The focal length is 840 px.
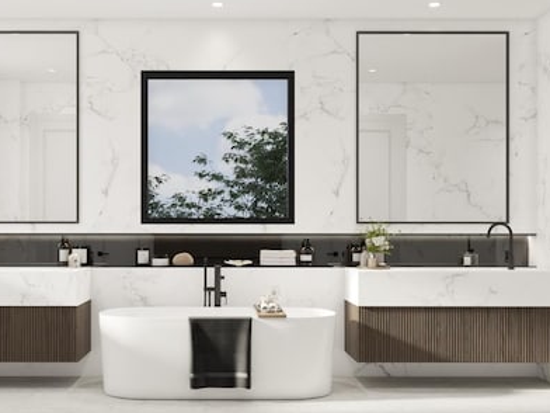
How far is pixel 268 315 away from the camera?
551 cm

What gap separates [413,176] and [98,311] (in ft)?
8.39

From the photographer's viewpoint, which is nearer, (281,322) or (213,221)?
(281,322)

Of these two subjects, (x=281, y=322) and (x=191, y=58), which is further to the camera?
(x=191, y=58)

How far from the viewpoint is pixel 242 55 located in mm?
6388

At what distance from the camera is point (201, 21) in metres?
6.37

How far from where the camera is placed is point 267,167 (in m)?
6.39

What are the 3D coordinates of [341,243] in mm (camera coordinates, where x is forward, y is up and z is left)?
(6479, -284, -507)

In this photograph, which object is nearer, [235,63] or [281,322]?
[281,322]

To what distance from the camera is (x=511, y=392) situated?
229 inches

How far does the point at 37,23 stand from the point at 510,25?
141 inches

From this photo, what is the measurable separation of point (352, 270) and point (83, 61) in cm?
254

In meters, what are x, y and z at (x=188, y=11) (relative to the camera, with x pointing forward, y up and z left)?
(6.13, 1.42, 0.63)

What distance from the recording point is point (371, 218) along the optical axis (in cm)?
641

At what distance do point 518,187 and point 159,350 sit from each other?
9.83 ft

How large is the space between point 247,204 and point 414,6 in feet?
6.16

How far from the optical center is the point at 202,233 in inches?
251

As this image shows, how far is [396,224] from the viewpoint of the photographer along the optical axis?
253 inches

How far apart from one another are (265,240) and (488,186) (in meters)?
1.74

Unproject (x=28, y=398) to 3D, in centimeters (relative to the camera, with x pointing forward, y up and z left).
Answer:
(545, -125, 161)

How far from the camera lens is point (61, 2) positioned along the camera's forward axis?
5.84 m
